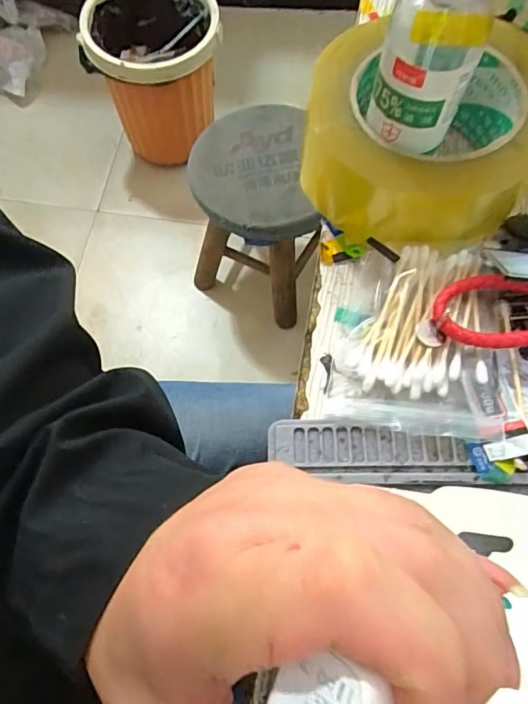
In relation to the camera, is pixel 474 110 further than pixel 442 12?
Yes

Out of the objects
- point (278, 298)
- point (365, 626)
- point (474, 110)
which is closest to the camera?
point (365, 626)

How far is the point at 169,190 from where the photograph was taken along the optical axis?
47.02 inches

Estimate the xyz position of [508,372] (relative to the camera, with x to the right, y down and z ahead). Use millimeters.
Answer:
(114, 11, 246)

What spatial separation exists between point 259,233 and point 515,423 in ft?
2.20

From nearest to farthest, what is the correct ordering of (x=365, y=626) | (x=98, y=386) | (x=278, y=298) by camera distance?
(x=365, y=626)
(x=98, y=386)
(x=278, y=298)

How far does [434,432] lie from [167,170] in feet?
3.81

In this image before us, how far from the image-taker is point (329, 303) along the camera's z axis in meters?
0.27

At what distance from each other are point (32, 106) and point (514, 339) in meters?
1.48

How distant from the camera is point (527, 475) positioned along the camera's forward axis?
22.4 centimetres

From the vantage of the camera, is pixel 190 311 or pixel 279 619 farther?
pixel 190 311

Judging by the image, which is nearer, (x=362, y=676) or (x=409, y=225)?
(x=362, y=676)

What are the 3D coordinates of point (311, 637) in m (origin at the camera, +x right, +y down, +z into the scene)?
(0.009, 0.058, 0.099)

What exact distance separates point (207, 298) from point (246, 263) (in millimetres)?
124

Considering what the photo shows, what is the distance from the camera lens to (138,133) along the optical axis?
1.17m

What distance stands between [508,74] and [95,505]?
11.02 inches

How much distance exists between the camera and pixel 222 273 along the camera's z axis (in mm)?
1117

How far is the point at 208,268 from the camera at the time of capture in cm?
107.2

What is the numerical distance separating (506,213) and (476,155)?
1.75 inches

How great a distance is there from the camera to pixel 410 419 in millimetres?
232

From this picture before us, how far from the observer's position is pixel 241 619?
10.6cm

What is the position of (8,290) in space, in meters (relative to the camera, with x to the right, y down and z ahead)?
(-0.115, -0.027, 0.216)

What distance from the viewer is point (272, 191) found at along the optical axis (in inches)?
33.82
